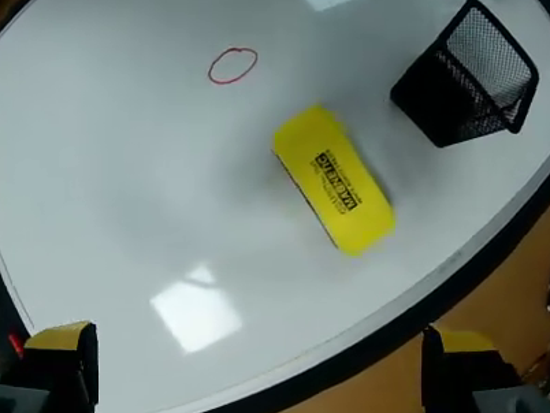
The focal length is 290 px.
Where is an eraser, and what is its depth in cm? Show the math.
Pixel: (331, 200)
Opposite edges: (294, 116), (375, 243)
Apparent size = √((375 − 294)² + (243 − 116)²) = 151 px
Actual size ≈ 11.1 cm
Distance from the camera = focal length × actual size ÷ apparent size = 290 × 11.1 ÷ 151 = 21.3 cm
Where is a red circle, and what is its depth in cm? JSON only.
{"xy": [233, 66], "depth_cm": 23.0}
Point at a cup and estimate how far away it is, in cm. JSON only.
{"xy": [463, 74], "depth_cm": 12.8}
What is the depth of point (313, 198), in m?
0.203
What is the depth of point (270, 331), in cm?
23.1
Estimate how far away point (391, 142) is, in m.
0.224
